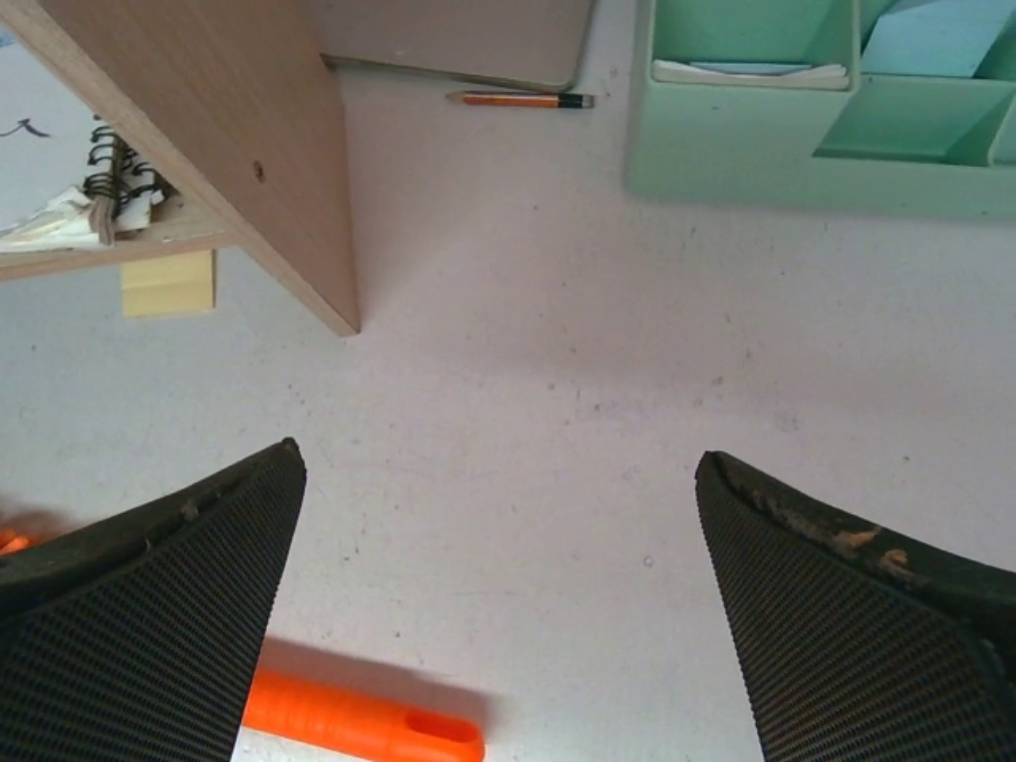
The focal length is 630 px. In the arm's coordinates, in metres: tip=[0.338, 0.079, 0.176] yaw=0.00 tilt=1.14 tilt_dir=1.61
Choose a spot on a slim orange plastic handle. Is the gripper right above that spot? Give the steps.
Slim orange plastic handle: pixel (351, 723)
Where the gripper would land: (529, 512)
Error right in the picture ≈ -0.075 m
Error up in the picture ≈ -0.092 m
Picture right, in the arm's axes = (cos(yaw), sin(yaw)) = (cos(0.00), sin(0.00)) = (1.000, 0.000)
Picture up, in the arm's axes = (-sin(yaw), cos(yaw)) = (0.000, 1.000)
Move = error right × picture right + error up × picture up = -0.075 × (1.000, 0.000) + (-0.092) × (0.000, 1.000) = (-0.075, -0.092) m
Goal = tip + move = (0.338, 0.079) + (-0.075, -0.092) = (0.263, -0.013) m
Distance to move = √((-0.075)² + (-0.092)²) = 0.119 m
Lined up (within 0.02 m)? 0.119 ≥ 0.02, so no
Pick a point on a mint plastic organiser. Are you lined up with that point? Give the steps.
Mint plastic organiser: pixel (891, 143)
Where the gripper would land: (529, 512)
Error right in the picture ≈ 0.182 m
Error up in the picture ≈ 0.179 m
Picture right, in the arm's axes = (cos(yaw), sin(yaw)) = (cos(0.00), sin(0.00)) = (1.000, 0.000)
Picture up, in the arm's axes = (-sin(yaw), cos(yaw)) = (0.000, 1.000)
Move = error right × picture right + error up × picture up = 0.182 × (1.000, 0.000) + 0.179 × (0.000, 1.000) = (0.182, 0.179) m
Goal = tip + move = (0.338, 0.079) + (0.182, 0.179) = (0.520, 0.258) m
Distance to move = √(0.182² + 0.179²) = 0.255 m
Lined up (within 0.02 m)? 0.255 ≥ 0.02, so no
